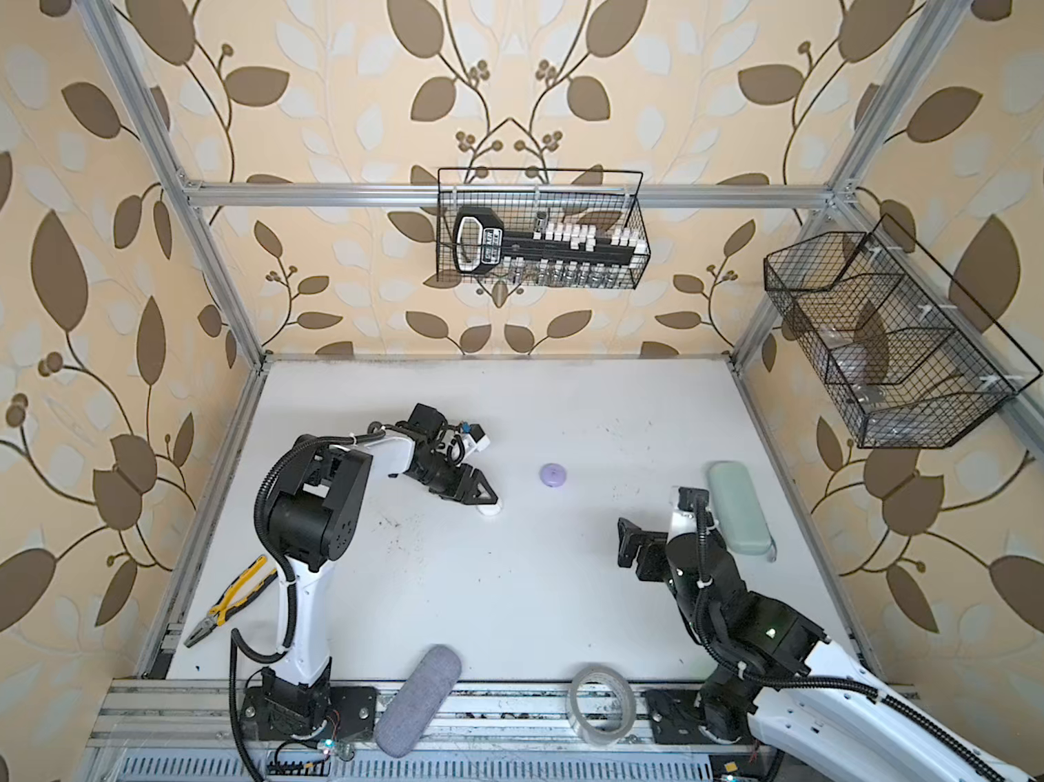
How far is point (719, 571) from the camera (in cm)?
55.6
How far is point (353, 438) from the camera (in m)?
0.63
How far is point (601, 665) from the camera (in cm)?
79.2
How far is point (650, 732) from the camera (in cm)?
74.1
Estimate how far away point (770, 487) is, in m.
1.00
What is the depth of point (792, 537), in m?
0.94
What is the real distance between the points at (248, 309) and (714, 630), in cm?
108.9
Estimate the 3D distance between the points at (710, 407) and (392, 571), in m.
0.77
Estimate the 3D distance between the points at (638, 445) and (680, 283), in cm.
36.5
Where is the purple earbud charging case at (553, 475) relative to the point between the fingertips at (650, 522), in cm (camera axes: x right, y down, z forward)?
-11.7, -4.6, 20.9
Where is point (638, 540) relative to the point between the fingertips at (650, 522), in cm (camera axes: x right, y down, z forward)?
-4.8, 0.6, -8.5
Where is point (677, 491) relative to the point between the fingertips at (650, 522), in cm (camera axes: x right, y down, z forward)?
0.1, -6.4, -9.9
